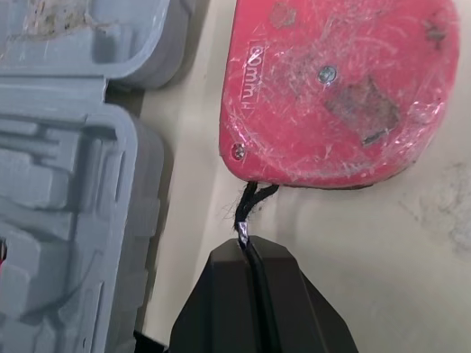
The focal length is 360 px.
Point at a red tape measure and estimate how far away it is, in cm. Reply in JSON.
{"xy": [342, 87], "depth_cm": 8.6}
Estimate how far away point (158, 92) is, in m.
0.13
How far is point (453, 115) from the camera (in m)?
0.09
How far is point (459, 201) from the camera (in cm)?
8.6
